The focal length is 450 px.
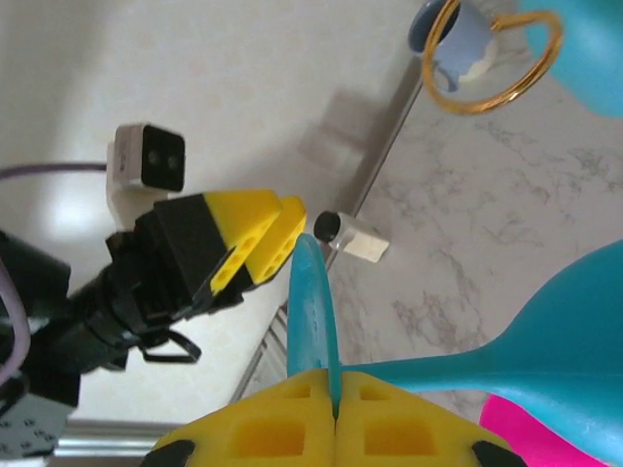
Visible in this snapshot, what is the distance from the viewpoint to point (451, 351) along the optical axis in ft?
1.666

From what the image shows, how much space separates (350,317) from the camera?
2.185 ft

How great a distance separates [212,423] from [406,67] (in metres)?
0.775

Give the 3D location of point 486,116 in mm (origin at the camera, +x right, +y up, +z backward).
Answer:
(226, 152, -563)

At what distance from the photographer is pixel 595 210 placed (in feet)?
1.377

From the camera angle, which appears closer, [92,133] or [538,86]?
[538,86]

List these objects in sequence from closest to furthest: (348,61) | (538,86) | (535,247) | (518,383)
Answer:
(518,383) → (535,247) → (538,86) → (348,61)

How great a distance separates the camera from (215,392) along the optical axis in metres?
0.834

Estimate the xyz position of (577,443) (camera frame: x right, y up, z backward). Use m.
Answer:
(0.071, -0.056, -0.116)

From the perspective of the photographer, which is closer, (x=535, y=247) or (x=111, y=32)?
(x=535, y=247)

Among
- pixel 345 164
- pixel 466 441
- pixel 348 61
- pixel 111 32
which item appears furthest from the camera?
pixel 345 164

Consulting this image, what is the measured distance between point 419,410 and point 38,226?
2.095 ft

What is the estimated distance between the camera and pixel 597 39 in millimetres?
209

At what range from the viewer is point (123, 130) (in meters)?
0.286

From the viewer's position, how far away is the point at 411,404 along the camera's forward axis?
0.247 feet

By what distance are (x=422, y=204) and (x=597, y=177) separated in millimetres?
226

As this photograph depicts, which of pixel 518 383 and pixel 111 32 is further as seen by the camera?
pixel 111 32

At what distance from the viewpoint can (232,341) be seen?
80.7 cm

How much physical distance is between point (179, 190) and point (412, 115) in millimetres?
474

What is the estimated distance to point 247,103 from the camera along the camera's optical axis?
0.655 m

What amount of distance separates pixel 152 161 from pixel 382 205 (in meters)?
0.445

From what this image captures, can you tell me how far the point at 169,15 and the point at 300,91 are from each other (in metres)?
0.209

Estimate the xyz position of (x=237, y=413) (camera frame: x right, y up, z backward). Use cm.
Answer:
(-1.2, -2.9, -7.4)
